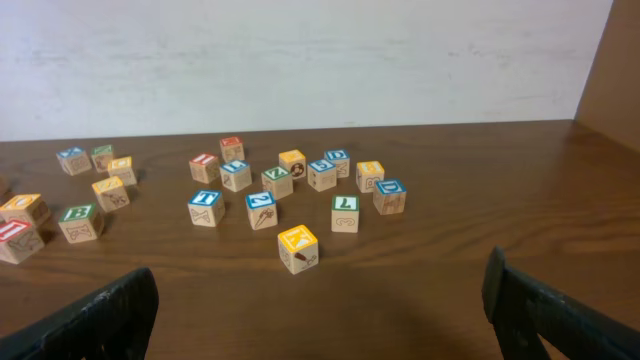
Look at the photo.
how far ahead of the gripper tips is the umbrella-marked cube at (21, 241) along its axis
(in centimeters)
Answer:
19.9 centimetres
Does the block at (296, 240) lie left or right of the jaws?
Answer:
left
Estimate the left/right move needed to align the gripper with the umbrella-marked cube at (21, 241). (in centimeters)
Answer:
left by 30.4 centimetres
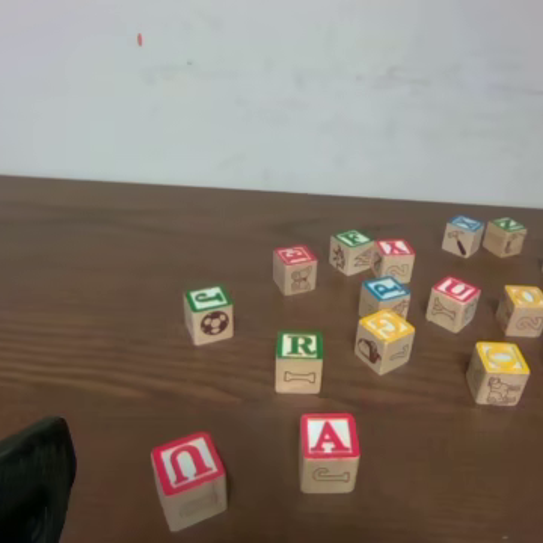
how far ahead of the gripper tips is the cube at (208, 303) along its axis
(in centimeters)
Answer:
23.9 centimetres
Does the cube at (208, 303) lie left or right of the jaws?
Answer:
left
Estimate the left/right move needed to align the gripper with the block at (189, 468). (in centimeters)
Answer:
left by 6.0 centimetres
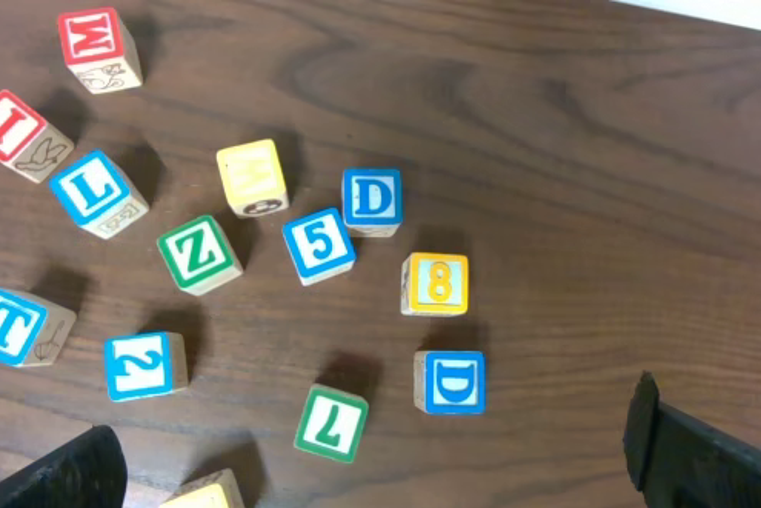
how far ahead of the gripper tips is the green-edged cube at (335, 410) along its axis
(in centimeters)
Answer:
12.4 centimetres
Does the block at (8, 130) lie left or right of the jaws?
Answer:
left
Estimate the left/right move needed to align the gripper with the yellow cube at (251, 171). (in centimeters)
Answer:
left by 6.0 centimetres
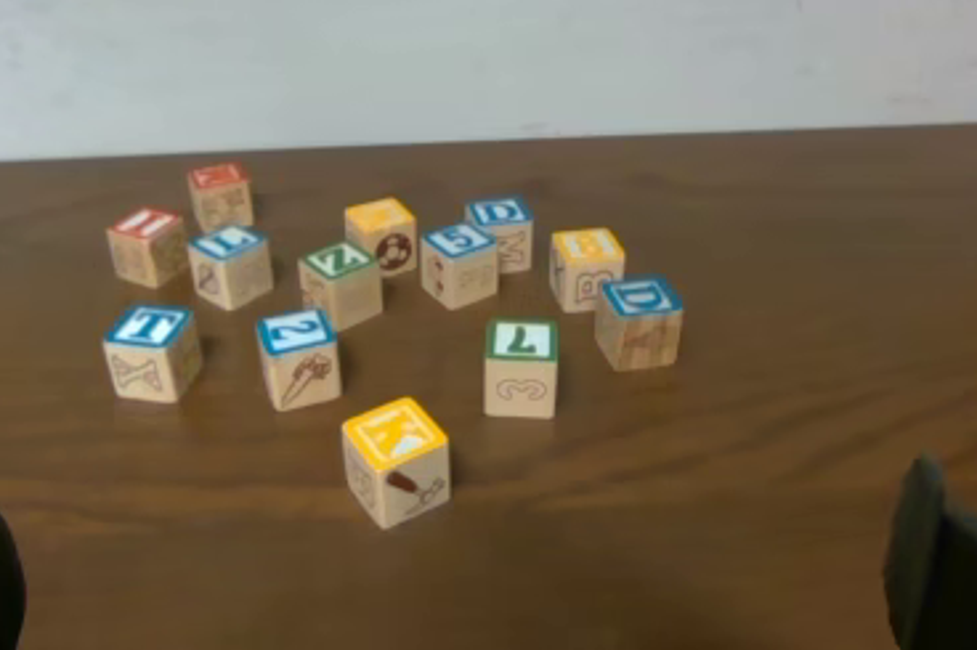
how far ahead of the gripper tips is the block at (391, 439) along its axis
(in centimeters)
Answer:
18.4 centimetres
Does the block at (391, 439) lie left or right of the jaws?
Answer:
left
